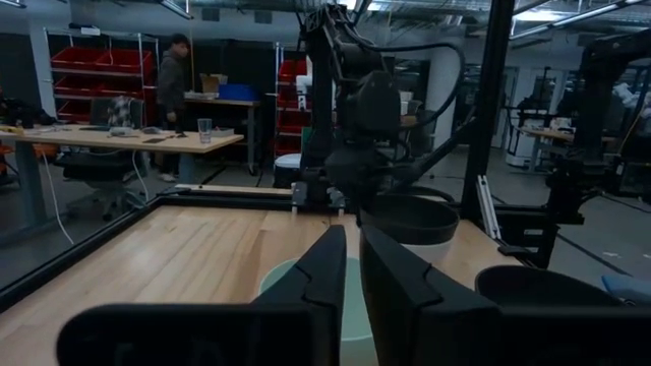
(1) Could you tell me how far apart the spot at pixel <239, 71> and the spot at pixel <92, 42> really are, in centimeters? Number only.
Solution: 207.3
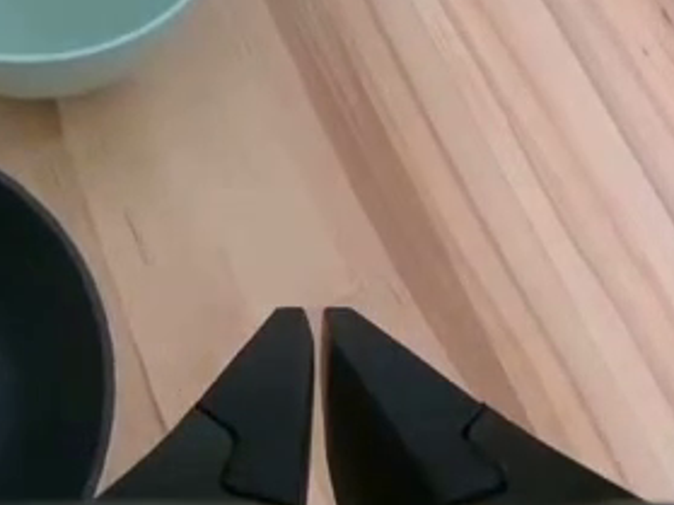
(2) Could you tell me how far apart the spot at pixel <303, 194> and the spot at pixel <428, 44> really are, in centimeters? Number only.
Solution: 10.8
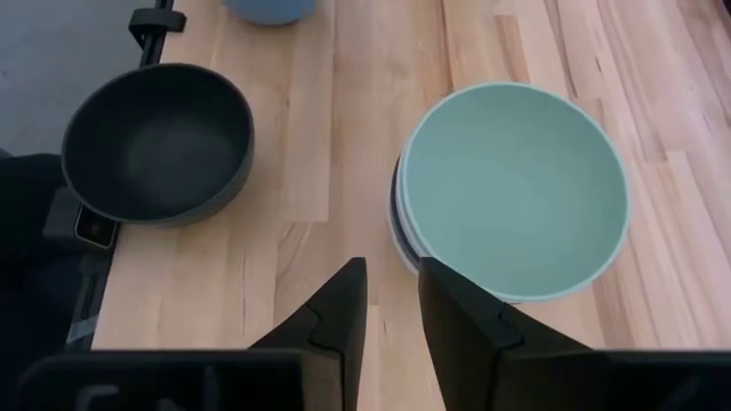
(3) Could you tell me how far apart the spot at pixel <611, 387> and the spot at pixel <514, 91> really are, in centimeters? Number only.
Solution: 25.7
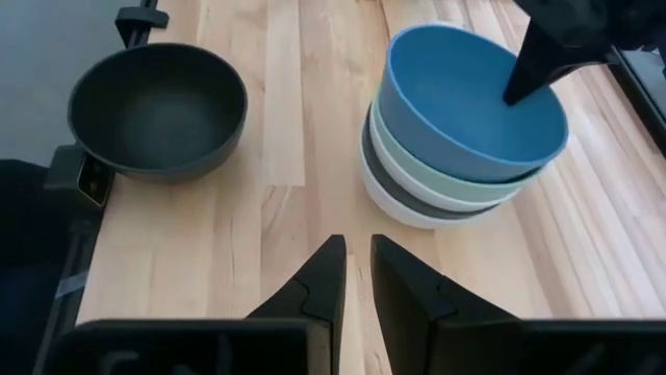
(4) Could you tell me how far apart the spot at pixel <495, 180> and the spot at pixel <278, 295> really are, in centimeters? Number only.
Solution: 22.1
